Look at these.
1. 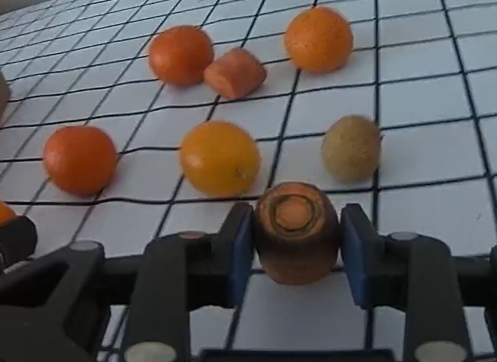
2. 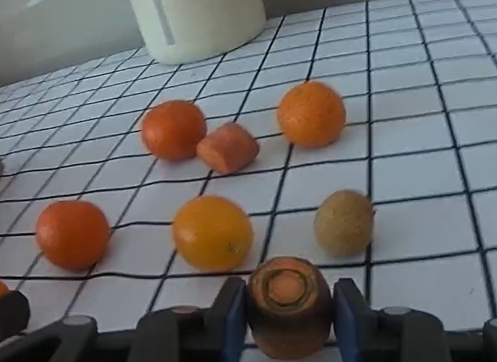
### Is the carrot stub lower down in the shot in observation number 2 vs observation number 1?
yes

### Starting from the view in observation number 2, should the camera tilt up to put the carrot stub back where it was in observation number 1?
no

